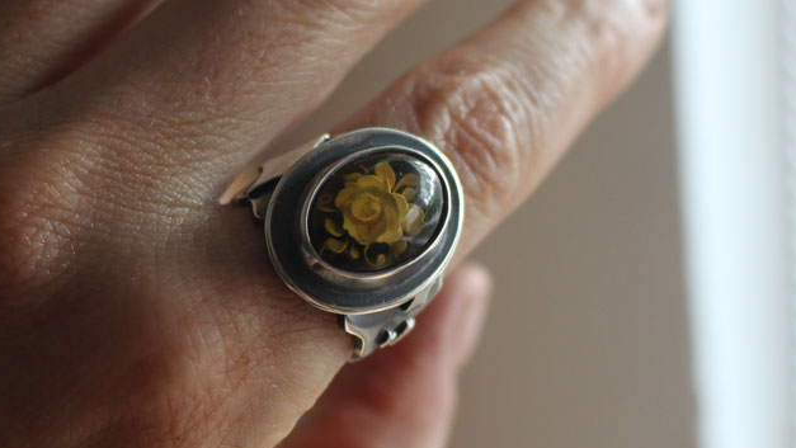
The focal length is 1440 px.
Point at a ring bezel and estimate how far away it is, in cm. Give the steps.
Location: (340, 281)
Opposite edges: (274, 265), (457, 179)
Size in pixels = sqrt((457 - 274)^2 + (265 - 179)^2) = 202 px
Physical size ≈ 2.1 cm
Depth = focal length * physical size / size in pixels = 1440 * 2.1 / 202 = 15.0 cm
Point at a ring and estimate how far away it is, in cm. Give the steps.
Location: (359, 227)
Opposite edges: (271, 159), (438, 291)
Size in pixels = sqrt((438 - 271)^2 + (291 - 159)^2) = 213 px
Physical size ≈ 2.2 cm
Depth = focal length * physical size / size in pixels = 1440 * 2.2 / 213 = 14.9 cm
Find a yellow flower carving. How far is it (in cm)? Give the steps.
Location: (373, 215)
Opposite edges: (329, 250), (418, 177)
Size in pixels = sqrt((418 - 329)^2 + (250 - 177)^2) = 115 px
Physical size ≈ 1.2 cm
Depth = focal length * physical size / size in pixels = 1440 * 1.2 / 115 = 15.0 cm
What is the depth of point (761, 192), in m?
0.221
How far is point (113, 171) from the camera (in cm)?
15.6
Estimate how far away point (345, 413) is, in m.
0.200
